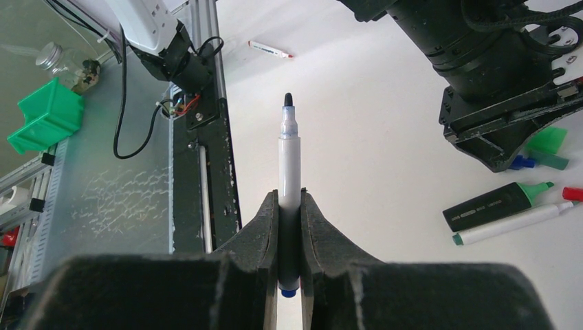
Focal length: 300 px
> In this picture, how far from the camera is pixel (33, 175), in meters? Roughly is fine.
0.74 meters.
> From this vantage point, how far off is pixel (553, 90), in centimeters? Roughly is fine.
Somewhere near 20 centimeters.
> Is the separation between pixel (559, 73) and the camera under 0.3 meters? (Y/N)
Y
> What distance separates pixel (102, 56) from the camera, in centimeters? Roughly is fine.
Its depth is about 81 centimeters.
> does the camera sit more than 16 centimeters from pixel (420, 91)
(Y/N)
Y
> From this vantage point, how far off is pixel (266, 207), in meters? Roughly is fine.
Somewhere near 0.12 meters.
